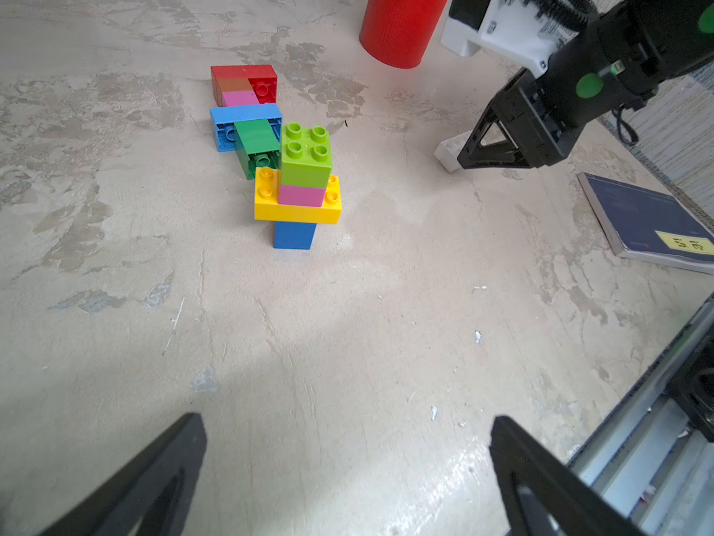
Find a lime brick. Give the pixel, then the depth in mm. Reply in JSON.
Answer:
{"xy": [306, 156], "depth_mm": 183}

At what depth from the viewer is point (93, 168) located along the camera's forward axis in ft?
0.793

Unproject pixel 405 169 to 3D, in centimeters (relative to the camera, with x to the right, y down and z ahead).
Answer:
(5.5, -10.6, 34.3)

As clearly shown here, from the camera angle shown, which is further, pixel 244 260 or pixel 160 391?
pixel 244 260

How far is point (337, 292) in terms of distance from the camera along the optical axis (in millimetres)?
252

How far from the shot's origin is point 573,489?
0.069m

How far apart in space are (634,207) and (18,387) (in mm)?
658

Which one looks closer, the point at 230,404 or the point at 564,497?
the point at 564,497

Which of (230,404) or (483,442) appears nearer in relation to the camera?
(230,404)

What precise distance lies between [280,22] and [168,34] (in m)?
0.148

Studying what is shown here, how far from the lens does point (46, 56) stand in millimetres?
280

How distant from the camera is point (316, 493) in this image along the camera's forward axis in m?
0.189

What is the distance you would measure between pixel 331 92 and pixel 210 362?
1.050ft

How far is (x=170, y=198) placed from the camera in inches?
9.77

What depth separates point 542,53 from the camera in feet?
0.745

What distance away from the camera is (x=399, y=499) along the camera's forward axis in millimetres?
199

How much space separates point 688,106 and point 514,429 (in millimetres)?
722

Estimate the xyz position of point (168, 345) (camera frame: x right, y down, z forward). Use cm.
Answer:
(-12.7, 4.9, 20.1)
